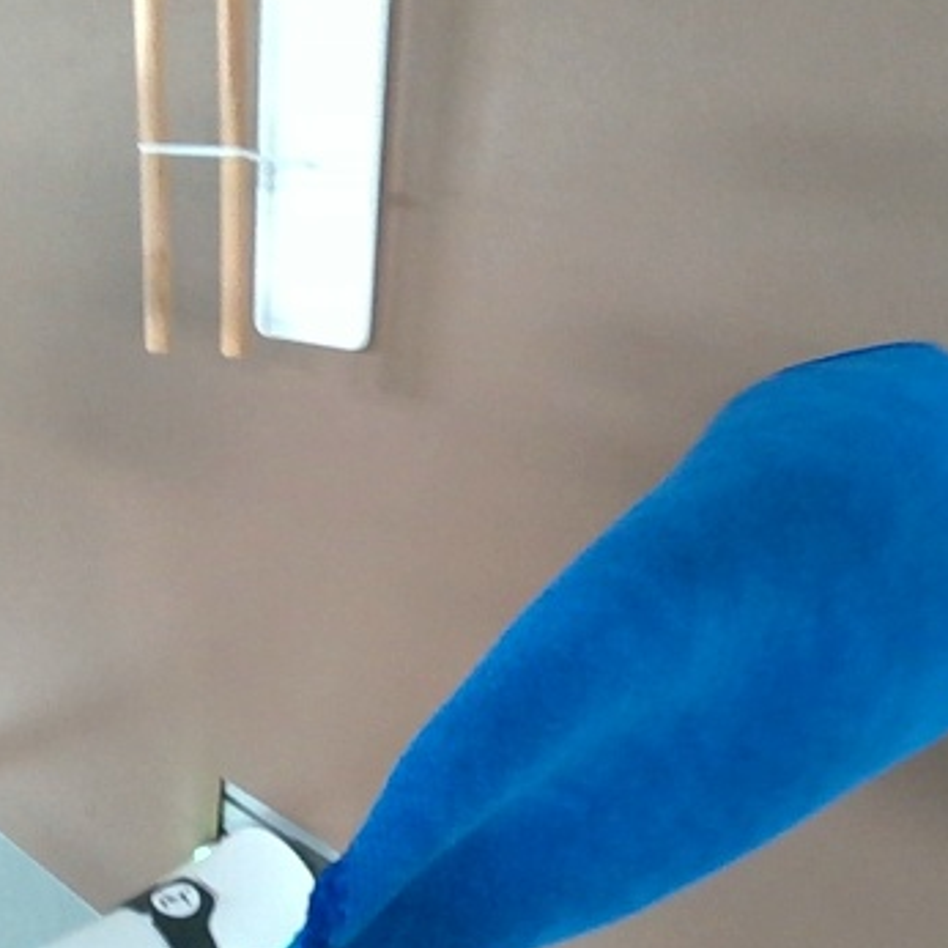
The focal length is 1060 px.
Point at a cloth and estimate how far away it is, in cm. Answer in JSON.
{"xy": [850, 568], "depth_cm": 25.6}
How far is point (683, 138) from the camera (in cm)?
56.0
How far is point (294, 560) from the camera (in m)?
0.836
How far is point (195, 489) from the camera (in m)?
0.899
